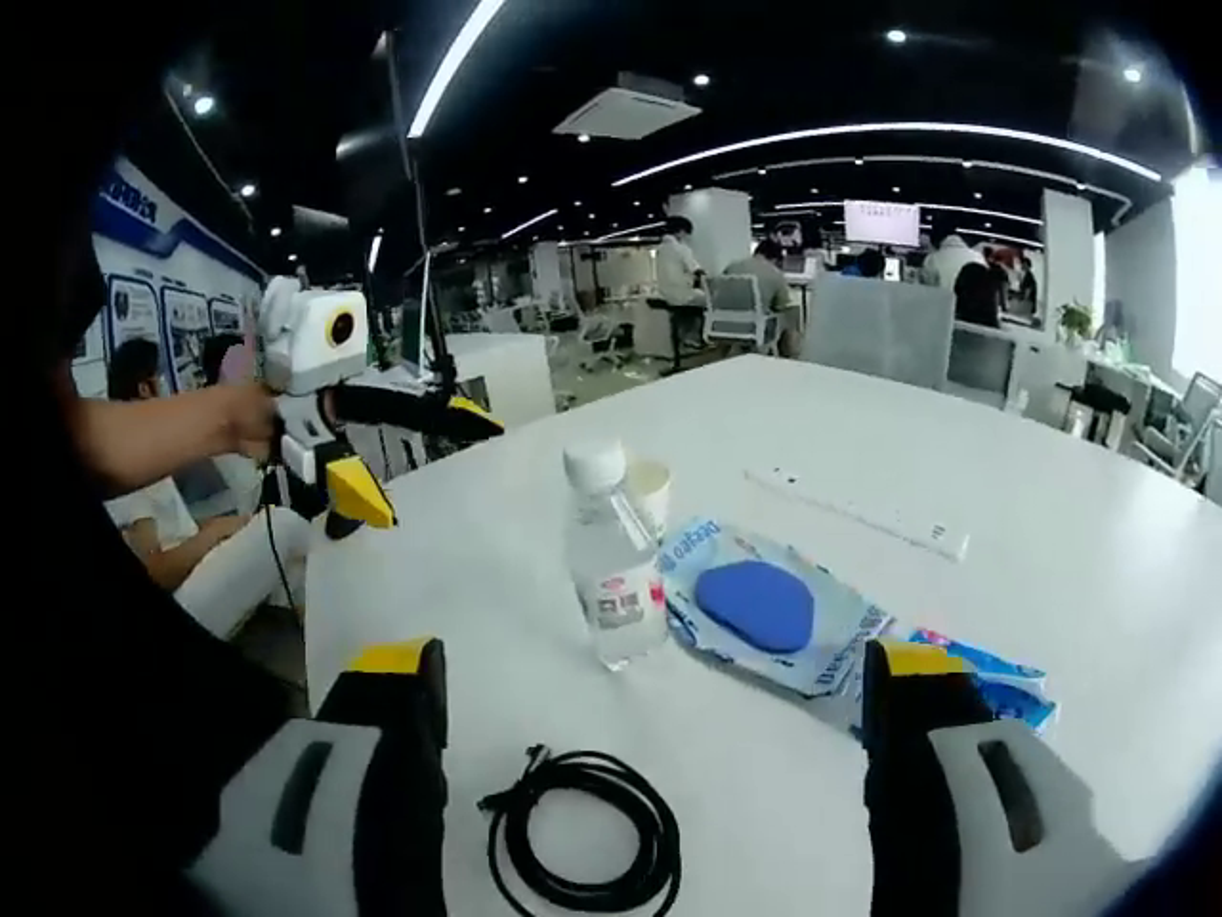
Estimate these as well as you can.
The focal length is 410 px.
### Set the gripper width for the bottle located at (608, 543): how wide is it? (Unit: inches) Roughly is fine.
2 in

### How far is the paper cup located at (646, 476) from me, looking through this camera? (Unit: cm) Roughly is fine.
39 cm

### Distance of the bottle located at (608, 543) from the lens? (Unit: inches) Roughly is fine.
9 in

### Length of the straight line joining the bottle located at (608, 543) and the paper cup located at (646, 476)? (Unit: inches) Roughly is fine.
7 in

